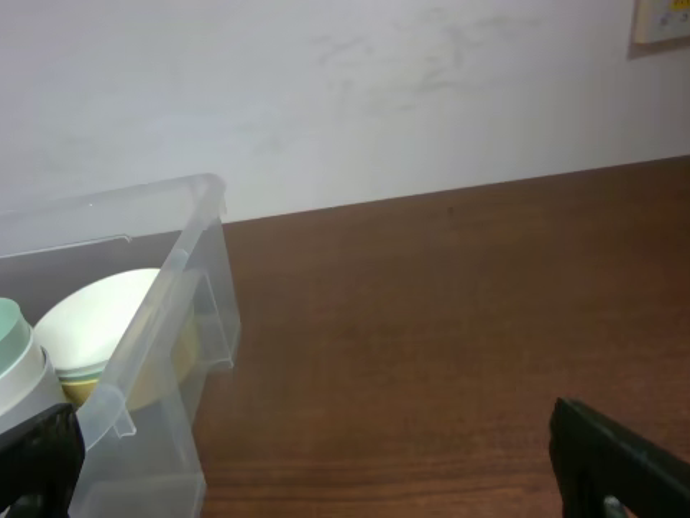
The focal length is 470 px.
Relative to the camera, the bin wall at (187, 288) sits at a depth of 25.7 centimetres.
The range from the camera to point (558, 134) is 58.0 centimetres.
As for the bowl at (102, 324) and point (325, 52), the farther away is point (325, 52).
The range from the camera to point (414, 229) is 53.5 centimetres.
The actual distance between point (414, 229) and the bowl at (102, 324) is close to 33.6 centimetres.
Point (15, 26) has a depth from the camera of 51.2 centimetres.
